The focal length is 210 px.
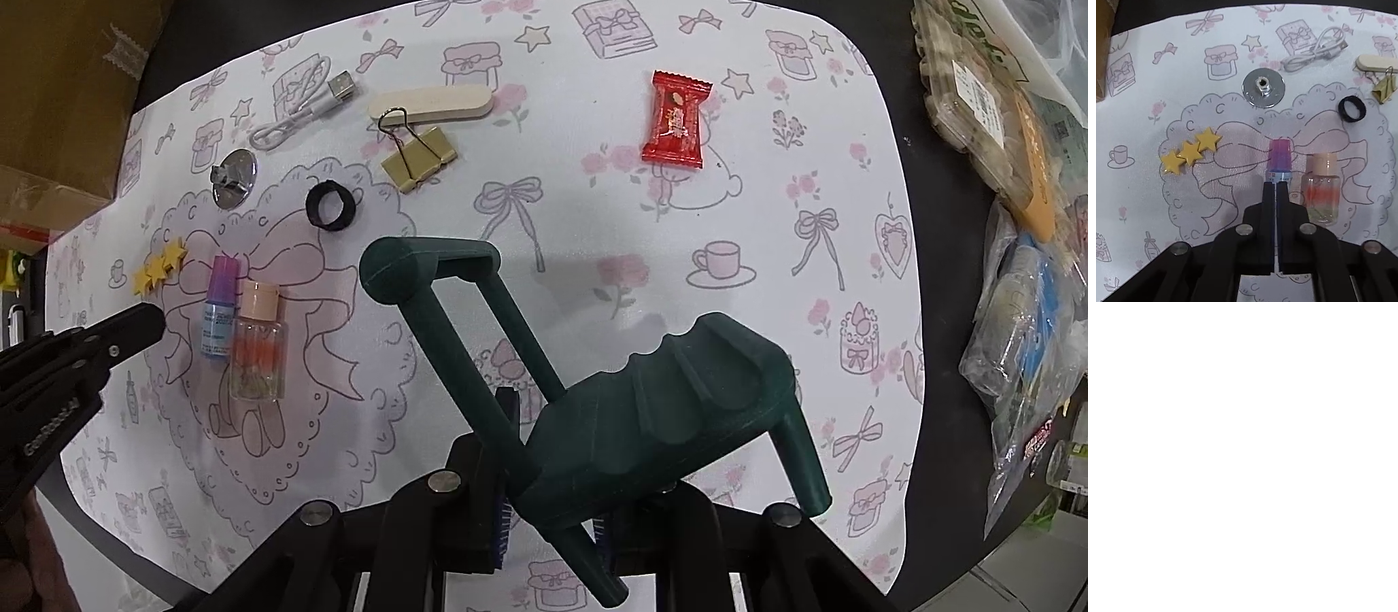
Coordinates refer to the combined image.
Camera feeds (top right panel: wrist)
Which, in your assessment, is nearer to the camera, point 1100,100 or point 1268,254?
point 1268,254

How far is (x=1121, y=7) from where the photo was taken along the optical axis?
18.3 cm

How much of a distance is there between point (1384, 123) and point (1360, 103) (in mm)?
38

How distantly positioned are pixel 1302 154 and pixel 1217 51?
122 millimetres

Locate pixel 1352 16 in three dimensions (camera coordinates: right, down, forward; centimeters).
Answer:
(11.6, -15.2, 17.8)

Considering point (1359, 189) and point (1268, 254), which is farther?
point (1359, 189)

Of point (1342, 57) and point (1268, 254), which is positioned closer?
point (1268, 254)

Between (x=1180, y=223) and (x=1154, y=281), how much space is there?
0.13 m

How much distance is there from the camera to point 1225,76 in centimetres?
17.7

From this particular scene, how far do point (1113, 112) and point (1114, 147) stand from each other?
35 millimetres

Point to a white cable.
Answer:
(1315,54)

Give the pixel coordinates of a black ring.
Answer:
(1351, 110)

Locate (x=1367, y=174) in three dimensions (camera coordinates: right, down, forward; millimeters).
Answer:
(111, 24, 172)

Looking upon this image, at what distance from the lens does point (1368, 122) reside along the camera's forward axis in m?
0.17

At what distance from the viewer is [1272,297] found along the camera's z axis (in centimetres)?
16.9

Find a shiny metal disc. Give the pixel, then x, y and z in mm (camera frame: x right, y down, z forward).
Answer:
(1263,83), at (13, -56, 166)

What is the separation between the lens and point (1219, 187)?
0.17 metres

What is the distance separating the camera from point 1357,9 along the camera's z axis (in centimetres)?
17.8

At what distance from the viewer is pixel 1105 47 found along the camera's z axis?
170 mm

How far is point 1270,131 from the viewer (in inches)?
6.87
